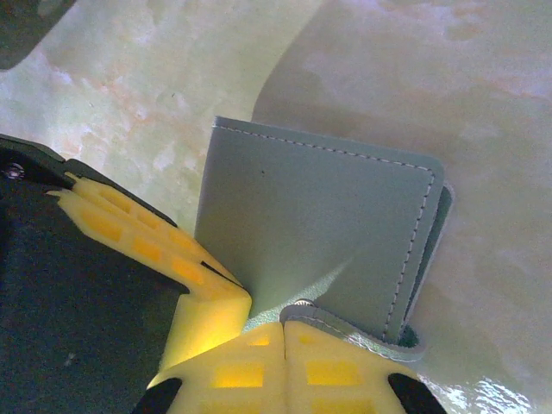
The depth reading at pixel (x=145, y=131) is 15 centimetres.
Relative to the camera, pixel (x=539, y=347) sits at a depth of 9 centimetres.
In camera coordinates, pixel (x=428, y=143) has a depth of 9 centimetres.
